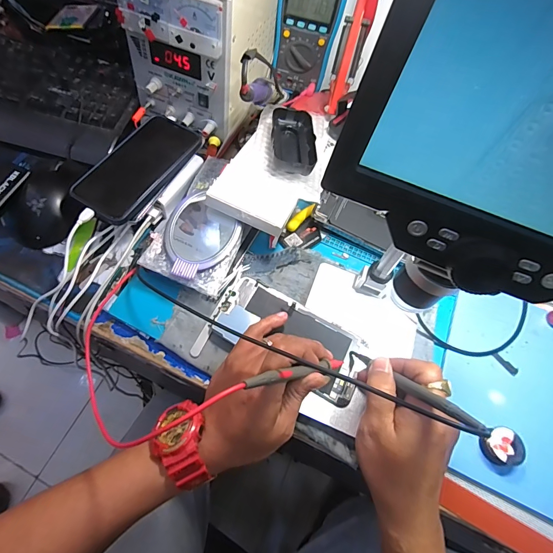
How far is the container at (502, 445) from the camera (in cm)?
33.2
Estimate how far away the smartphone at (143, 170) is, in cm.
43.6
